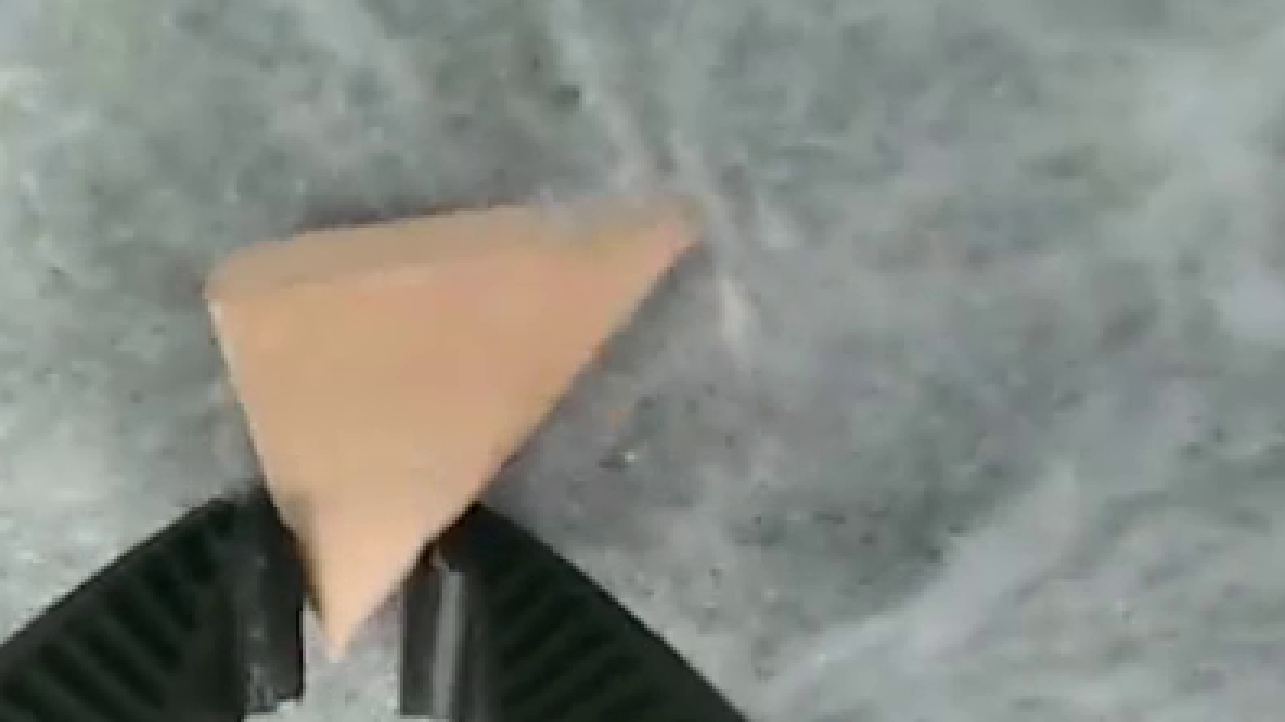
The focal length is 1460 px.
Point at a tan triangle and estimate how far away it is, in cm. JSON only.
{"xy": [414, 365], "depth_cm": 10.6}
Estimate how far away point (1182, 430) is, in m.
0.11
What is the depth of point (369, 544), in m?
0.11
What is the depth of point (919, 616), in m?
0.12
